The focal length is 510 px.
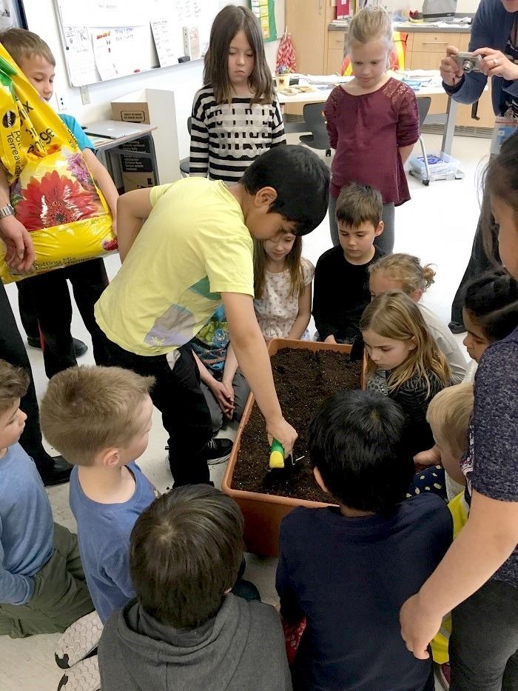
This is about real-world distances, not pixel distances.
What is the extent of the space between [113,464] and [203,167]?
1720 millimetres

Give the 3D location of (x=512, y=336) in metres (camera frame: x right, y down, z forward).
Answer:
(0.34, -0.01, 0.68)

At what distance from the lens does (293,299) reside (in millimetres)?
2203

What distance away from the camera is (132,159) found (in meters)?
4.14

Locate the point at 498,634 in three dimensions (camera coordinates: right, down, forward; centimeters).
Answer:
(44, 54, 95)

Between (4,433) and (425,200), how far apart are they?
12.8 ft

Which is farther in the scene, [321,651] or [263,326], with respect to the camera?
[263,326]

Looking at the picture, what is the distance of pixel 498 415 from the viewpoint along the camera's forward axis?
26.4 inches

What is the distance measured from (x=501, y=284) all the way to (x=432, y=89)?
3.62m

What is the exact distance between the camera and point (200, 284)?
4.19 feet

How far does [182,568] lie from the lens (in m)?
0.82

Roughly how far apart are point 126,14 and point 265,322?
3.18 meters

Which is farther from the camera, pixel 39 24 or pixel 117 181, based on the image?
pixel 117 181

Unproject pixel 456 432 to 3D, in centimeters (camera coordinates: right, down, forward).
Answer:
(46, 21, 121)

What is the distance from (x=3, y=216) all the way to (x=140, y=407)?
2.92 feet

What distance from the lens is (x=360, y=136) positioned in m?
2.34

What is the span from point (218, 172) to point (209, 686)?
209 cm

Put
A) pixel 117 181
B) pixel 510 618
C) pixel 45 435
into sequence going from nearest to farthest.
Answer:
pixel 510 618 < pixel 45 435 < pixel 117 181

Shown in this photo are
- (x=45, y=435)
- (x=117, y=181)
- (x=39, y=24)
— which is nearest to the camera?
(x=45, y=435)

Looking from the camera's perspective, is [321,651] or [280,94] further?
[280,94]

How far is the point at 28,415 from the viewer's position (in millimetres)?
1655

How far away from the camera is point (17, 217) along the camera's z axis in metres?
1.70

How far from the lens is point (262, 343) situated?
1155 mm
